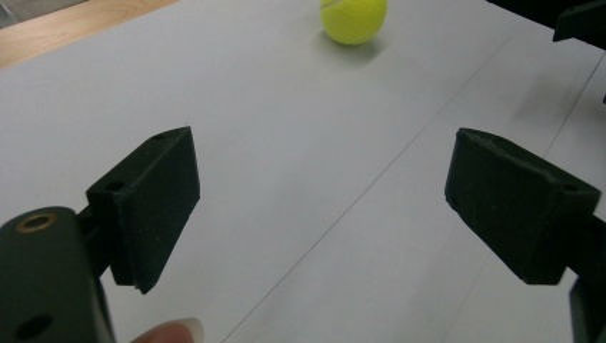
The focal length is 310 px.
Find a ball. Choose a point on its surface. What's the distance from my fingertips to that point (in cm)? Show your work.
Where the fingertips would meet: pixel (316, 158), depth ≈ 10.8 cm
Ball: pixel (353, 19), depth ≈ 28.8 cm
Forward = object depth - fingertip depth = 28.8 - 10.8 = 18.0 cm
Right of the fingertips ≈ 4.3 cm
Down from the fingertips ≈ -13.8 cm
Total distance = √(forward² + right² + down²) = √(18.0² + 4.3² + (-13.8)²) = 23.1 cm
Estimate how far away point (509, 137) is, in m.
0.28
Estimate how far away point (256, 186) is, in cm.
22.5
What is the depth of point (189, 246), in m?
0.20
